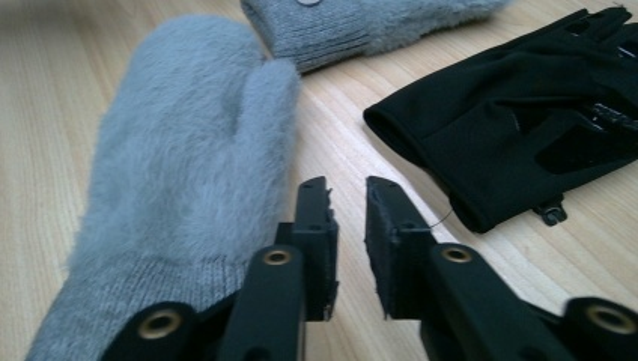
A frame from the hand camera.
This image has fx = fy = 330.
[request] Tell me which of pixel 521,137 and the slanted mitten @ 187,173 is more distant from the lens. Reply in plain English.
[reply] Pixel 521,137 is further away.
[request] The slanted mitten @ 187,173 and pixel 521,137: distance, in cm? A rough figure will do. Reply in plain English.
[reply] Around 16 centimeters.
[request] please estimate depth for pixel 354,250
Use cm. A rough figure will do. Reply in plain English.
[reply] It's about 15 centimeters away.
[request] Is pixel 190,235 less than 30 centimeters out from the lens? True or false?
[reply] true
